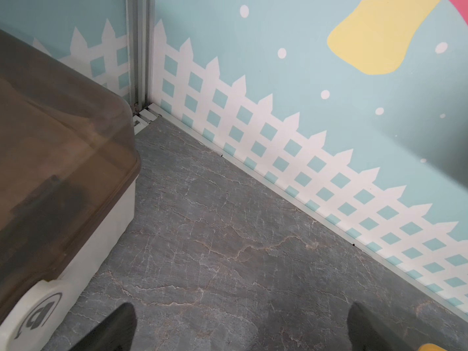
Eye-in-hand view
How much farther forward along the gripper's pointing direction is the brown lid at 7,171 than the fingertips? Close to 6.3 centimetres.
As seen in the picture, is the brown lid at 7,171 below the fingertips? No.
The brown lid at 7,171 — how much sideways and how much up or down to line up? 14.2 centimetres to the left and 3.7 centimetres up should do it.
